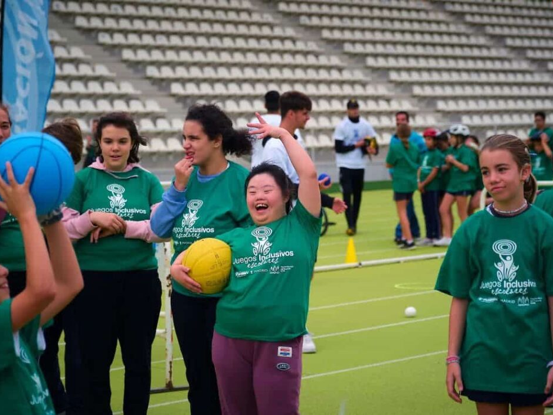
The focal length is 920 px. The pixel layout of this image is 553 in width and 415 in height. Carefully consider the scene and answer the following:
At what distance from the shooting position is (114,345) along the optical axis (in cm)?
520

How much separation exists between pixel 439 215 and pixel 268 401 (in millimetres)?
11670

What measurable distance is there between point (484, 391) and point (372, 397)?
2.82 m

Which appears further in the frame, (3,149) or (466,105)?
(466,105)

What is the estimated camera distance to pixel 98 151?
5.82 m

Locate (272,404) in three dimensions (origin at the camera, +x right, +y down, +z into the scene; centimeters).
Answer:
(-2, 88, 409)

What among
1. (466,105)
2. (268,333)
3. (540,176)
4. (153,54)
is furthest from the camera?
(466,105)

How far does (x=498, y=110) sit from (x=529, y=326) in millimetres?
27885

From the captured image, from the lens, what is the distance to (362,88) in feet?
93.0

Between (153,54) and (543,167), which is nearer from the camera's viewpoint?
(543,167)

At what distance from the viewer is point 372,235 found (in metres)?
16.8

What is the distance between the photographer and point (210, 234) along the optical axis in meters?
4.85

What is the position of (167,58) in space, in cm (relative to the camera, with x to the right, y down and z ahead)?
(-295, -401, 2465)

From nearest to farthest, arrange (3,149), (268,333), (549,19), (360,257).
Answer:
1. (3,149)
2. (268,333)
3. (360,257)
4. (549,19)

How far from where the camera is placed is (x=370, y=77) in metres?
29.3

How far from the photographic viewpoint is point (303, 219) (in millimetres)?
4316

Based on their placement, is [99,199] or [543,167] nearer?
[99,199]

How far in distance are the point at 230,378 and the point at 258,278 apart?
1.55ft

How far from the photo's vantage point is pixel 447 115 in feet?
97.3

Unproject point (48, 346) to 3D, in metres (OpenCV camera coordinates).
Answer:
(-1.45, 0.88, 5.79)

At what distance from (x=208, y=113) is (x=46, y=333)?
190 centimetres

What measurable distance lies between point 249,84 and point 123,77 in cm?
365

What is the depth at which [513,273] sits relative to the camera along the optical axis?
12.6ft
